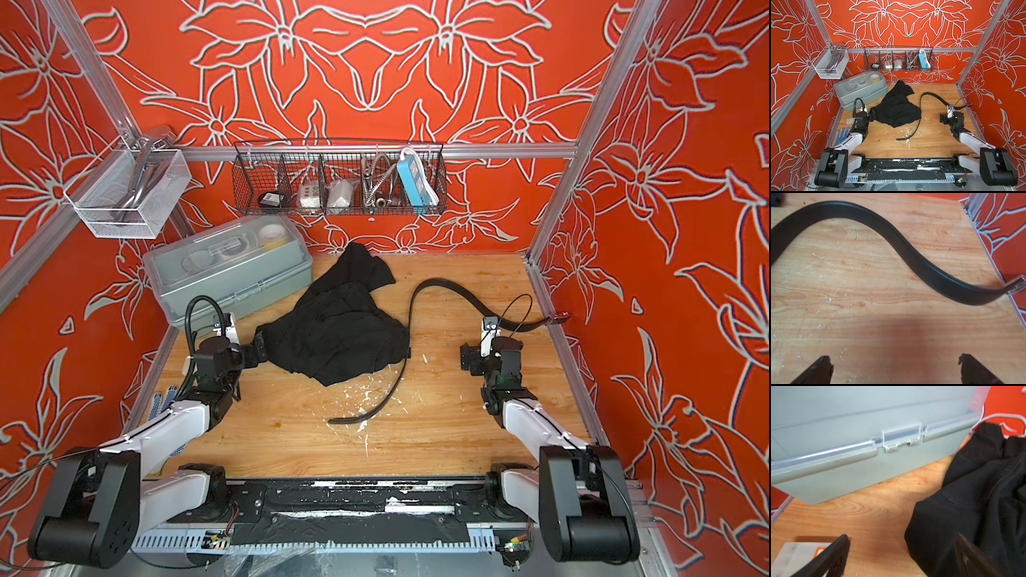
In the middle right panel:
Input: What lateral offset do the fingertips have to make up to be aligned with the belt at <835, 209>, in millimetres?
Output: left 129
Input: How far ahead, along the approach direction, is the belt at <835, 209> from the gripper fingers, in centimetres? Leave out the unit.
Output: 25.6
